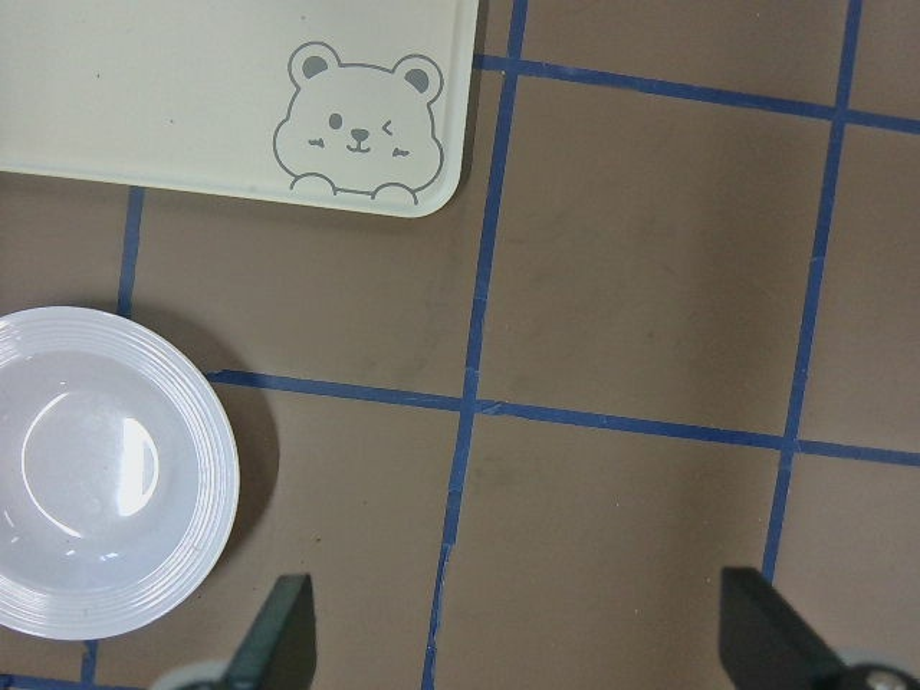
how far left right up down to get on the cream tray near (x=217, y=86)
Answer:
0.182 metres to the left and 0.207 metres up, then it's aligned.
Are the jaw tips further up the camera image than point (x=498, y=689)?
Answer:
Yes.
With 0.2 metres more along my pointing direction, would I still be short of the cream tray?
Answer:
yes
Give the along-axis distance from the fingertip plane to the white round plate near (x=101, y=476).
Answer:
The white round plate is 0.304 metres ahead.
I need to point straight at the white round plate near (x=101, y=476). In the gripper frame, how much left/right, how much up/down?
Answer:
Aligning the claw with the white round plate near (x=101, y=476) in the gripper frame takes 0.268 metres to the left and 0.063 metres down.
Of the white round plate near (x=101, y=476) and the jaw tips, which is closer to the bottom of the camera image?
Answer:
The jaw tips are closer to the bottom edge than the white round plate near (x=101, y=476).
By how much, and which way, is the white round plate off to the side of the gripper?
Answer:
For the white round plate: 0.268 metres to the left.
